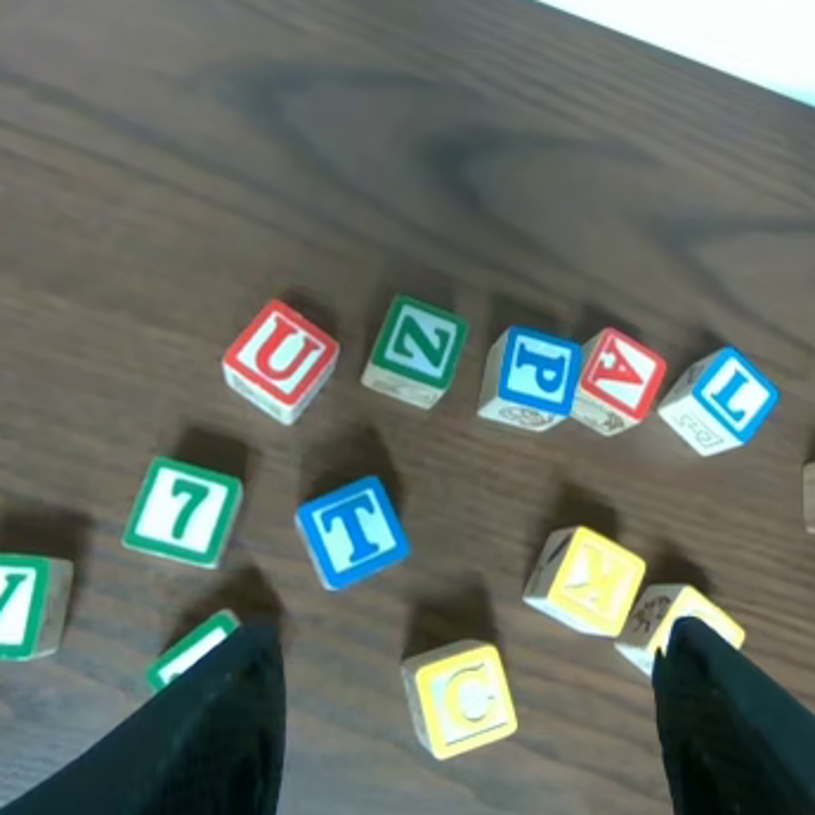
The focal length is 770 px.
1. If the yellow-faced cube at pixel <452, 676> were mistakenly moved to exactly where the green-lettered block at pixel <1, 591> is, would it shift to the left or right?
Left.
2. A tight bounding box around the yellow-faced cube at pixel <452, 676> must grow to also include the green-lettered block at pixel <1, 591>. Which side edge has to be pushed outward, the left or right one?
Left.
